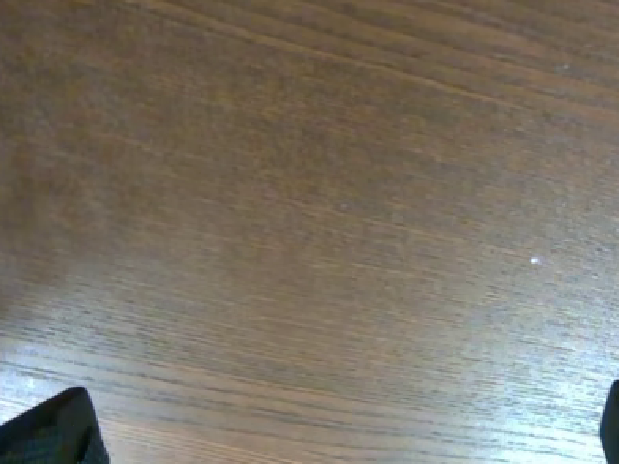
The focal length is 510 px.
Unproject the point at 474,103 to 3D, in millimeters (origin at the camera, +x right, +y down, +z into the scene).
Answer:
(58, -45, 175)

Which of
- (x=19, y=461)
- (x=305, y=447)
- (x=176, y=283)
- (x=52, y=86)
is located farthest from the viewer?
(x=305, y=447)

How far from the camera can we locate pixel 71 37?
187mm

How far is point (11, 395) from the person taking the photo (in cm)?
24.6

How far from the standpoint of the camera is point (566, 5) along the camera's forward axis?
161 mm

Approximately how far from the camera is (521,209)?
0.18 m

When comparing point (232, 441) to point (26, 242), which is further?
point (232, 441)

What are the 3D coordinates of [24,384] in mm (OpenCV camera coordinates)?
(-129, 69, 243)

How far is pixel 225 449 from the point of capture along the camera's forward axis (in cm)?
24.2

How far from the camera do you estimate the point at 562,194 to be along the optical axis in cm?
18.1

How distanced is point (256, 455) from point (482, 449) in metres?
0.10

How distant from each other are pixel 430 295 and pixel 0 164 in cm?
17.5

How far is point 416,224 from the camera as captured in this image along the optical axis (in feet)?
0.63

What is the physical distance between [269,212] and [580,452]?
0.568 feet

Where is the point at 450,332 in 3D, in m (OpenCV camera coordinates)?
(0.058, 0.041, 0.206)

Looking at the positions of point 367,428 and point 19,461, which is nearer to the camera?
point 19,461

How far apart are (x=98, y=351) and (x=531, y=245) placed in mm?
187

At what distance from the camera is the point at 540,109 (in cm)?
17.3

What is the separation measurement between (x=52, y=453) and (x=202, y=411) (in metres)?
0.16

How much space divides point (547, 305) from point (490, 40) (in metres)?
0.10

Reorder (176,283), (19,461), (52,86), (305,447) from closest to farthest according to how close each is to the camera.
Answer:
(19,461), (52,86), (176,283), (305,447)

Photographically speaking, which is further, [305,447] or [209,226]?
[305,447]

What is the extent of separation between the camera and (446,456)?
0.746 ft
